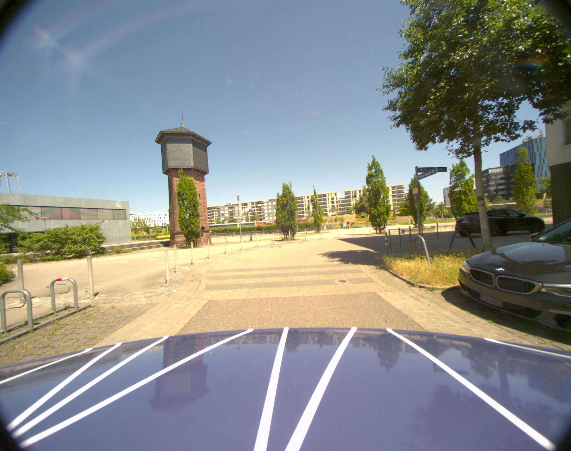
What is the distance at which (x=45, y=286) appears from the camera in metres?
6.84

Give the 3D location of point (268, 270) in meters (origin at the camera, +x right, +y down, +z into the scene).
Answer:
(-0.66, 1.58, 7.40)

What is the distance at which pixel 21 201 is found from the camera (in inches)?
1114

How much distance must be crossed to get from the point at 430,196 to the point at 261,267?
41.9 meters

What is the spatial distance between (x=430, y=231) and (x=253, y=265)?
17695 millimetres

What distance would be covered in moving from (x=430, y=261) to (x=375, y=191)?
48.7 ft

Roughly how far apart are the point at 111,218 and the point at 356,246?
4496 cm

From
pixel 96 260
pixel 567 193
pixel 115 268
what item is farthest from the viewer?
pixel 96 260

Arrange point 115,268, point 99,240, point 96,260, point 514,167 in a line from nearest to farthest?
1. point 115,268
2. point 96,260
3. point 99,240
4. point 514,167

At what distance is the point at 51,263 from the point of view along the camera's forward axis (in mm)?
14272

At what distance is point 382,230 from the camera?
19.4 metres

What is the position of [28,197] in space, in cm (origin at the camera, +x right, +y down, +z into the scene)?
(-3712, -440, 2884)

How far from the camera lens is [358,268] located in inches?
277

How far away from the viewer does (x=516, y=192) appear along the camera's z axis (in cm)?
2157

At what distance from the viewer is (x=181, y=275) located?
729cm

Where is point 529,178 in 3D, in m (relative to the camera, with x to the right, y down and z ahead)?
(24.76, -5.06, 20.45)

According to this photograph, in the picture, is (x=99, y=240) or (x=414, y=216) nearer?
(x=99, y=240)

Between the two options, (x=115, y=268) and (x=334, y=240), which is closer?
(x=115, y=268)

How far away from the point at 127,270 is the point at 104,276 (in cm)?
83

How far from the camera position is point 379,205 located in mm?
19238

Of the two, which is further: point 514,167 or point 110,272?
point 514,167

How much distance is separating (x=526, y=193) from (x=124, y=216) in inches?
2369

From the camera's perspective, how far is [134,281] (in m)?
6.67
